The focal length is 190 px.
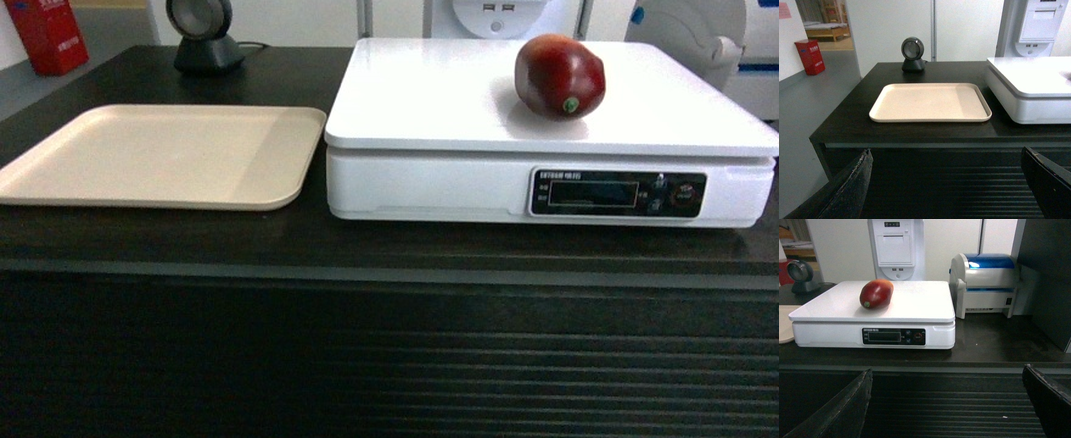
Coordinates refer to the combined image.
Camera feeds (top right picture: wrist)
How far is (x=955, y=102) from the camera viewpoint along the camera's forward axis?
1.719 ft

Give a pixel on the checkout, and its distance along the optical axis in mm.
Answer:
[870,132], 417 mm

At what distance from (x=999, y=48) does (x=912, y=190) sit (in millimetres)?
605

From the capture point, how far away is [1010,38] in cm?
64.8

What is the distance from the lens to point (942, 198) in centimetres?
48.2

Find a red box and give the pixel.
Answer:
(811,57)

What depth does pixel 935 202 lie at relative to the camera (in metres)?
0.488

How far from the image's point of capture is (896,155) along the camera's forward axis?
0.419 m

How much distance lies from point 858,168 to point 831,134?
379 millimetres

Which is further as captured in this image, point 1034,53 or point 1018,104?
point 1034,53

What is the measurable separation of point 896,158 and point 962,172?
15.8 cm

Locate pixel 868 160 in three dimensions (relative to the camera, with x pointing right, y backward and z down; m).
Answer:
(-0.032, -0.097, 0.025)

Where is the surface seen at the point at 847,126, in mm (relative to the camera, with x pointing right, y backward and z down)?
(-194, -437, 31)

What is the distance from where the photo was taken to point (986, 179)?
44.6 centimetres

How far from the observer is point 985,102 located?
0.492 m

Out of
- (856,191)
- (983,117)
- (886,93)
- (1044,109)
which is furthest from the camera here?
(886,93)

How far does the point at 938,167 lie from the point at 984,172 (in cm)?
10.8

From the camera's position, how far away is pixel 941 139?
1.299ft

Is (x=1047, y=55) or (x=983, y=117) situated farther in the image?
(x=1047, y=55)
